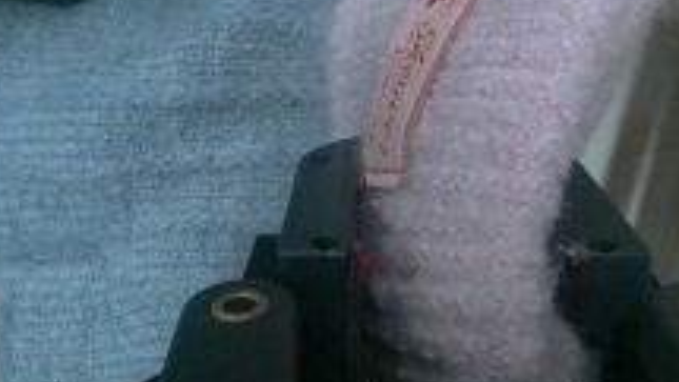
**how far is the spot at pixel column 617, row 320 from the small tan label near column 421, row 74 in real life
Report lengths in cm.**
4.1

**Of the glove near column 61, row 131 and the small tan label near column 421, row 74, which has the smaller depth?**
small tan label

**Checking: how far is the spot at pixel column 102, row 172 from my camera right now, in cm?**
13.0

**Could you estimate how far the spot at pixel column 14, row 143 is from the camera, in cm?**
12.8

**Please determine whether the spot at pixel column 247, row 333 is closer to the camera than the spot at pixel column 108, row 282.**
Yes.

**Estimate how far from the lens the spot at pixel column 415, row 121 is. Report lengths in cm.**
9.2

